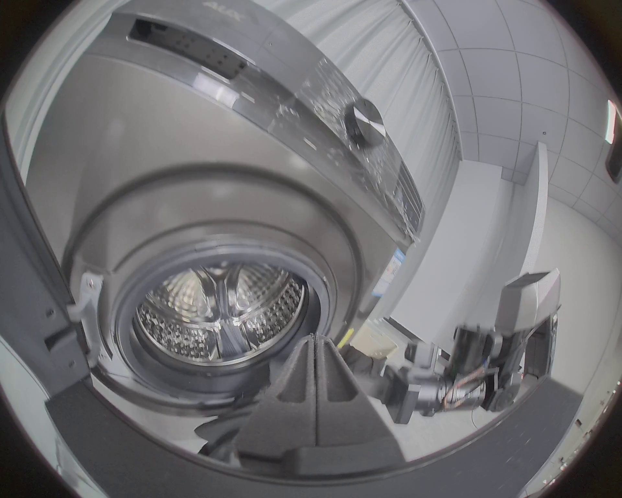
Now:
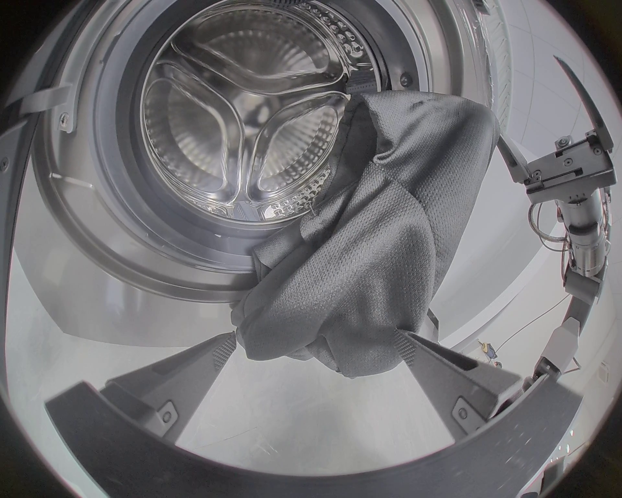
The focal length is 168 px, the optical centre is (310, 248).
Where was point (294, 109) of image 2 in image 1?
hidden
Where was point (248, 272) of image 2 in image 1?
[233, 400]
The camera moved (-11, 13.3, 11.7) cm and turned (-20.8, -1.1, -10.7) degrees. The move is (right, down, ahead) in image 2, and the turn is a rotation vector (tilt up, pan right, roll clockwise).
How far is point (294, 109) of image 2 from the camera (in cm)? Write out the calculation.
In image 1: hidden, so can't triangulate
Estimated depth ~ 33.3 cm
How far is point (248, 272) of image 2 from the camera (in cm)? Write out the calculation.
In image 1: (233, 400)
Lens distortion: too large to triangulate
Estimated depth ~ 21.8 cm
